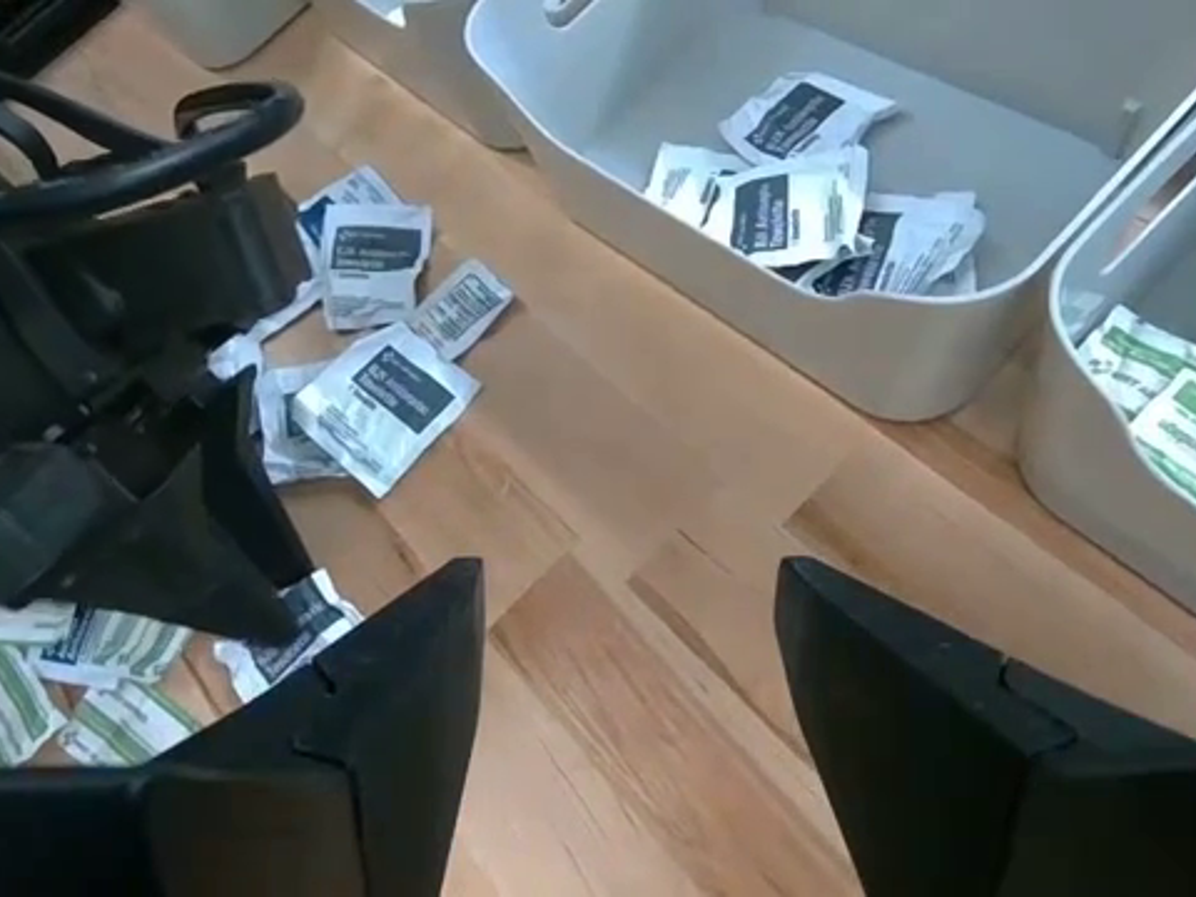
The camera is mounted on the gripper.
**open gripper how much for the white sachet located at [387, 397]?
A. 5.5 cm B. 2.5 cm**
A.

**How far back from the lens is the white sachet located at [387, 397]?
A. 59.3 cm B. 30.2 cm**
B.

